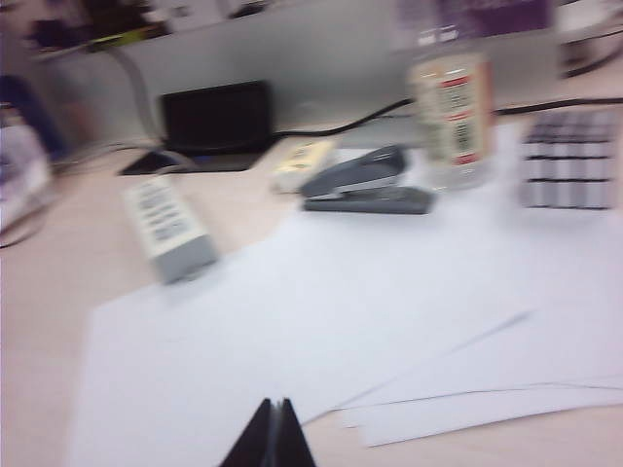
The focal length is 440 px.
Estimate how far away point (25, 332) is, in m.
0.405
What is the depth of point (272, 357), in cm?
29.9
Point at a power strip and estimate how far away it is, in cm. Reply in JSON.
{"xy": [178, 245], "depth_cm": 39.2}
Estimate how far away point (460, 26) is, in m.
0.515
